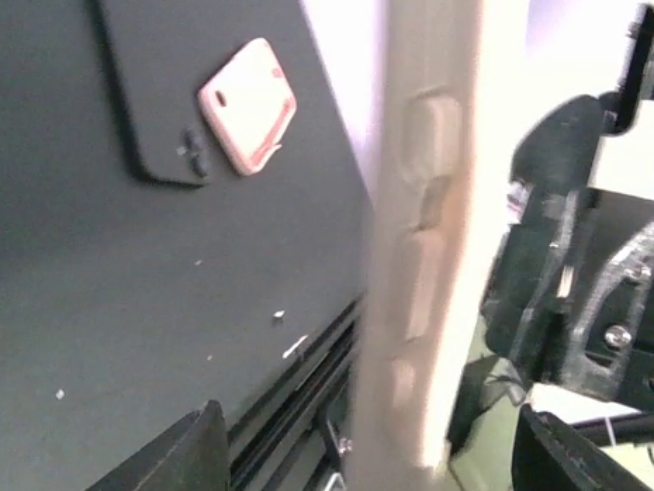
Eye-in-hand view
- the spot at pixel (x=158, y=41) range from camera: 15 inches
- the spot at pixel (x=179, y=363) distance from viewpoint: 12 inches
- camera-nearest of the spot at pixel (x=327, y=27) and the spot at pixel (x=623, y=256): the spot at pixel (x=623, y=256)
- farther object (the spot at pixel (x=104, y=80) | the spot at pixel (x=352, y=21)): the spot at pixel (x=352, y=21)
